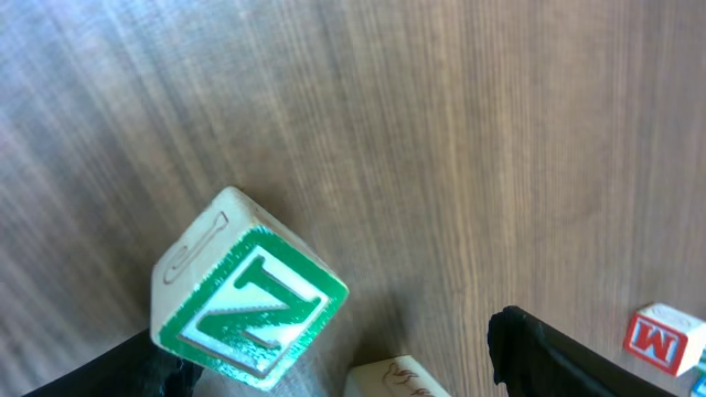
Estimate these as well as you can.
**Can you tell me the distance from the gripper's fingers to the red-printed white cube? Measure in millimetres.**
Close to 244 millimeters.

